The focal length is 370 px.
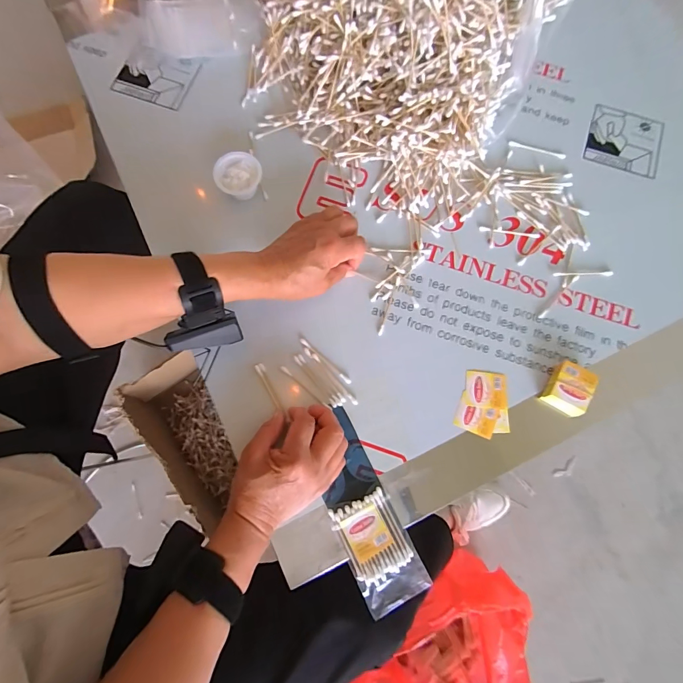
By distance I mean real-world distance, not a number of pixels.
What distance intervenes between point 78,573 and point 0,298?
0.684 ft

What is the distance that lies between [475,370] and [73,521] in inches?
16.07

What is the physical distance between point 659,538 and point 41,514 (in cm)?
110.8

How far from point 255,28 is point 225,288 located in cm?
38.4

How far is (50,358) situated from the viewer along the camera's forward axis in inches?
11.36

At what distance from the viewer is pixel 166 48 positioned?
0.488 meters

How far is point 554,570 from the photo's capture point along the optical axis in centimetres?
79.3

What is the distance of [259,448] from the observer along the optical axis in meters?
0.348

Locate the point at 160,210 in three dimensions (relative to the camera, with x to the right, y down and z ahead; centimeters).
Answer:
(-26.2, -19.1, 53.8)

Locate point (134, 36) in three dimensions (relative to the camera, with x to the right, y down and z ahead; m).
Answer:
(-0.274, -0.404, 0.491)

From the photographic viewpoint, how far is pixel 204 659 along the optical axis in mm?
259

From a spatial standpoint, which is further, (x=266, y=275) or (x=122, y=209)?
(x=122, y=209)

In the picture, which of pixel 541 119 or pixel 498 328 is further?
pixel 541 119

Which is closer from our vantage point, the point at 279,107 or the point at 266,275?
the point at 266,275

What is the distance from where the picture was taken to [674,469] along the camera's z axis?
0.831 meters

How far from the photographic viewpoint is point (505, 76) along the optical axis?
0.439 m

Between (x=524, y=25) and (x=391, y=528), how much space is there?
544 mm

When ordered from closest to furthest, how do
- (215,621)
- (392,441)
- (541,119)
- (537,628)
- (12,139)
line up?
(215,621) → (392,441) → (541,119) → (537,628) → (12,139)

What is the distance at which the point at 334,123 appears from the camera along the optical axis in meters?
0.452

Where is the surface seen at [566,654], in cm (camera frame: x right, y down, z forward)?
(45.7, 63.6, 75.3)

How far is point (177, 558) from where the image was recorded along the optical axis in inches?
12.88

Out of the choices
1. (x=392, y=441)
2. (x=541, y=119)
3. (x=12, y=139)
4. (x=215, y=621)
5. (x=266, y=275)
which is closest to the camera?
(x=215, y=621)

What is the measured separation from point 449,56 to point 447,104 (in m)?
0.044
